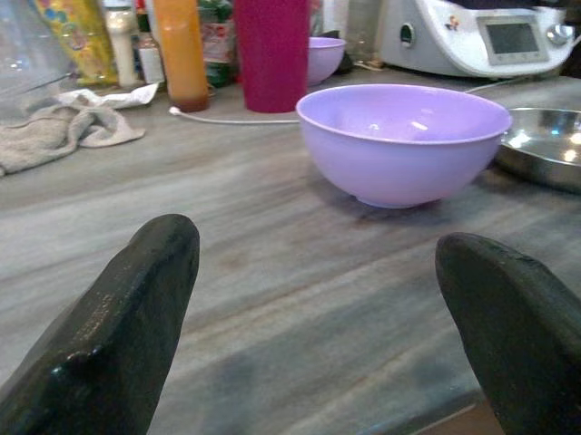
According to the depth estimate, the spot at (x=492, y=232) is 0.23 m from the camera.
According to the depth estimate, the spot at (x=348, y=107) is 0.31 m from the camera.
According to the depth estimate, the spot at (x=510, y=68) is 0.58 m from the camera.
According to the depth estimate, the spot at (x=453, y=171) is 0.21 m from the camera.
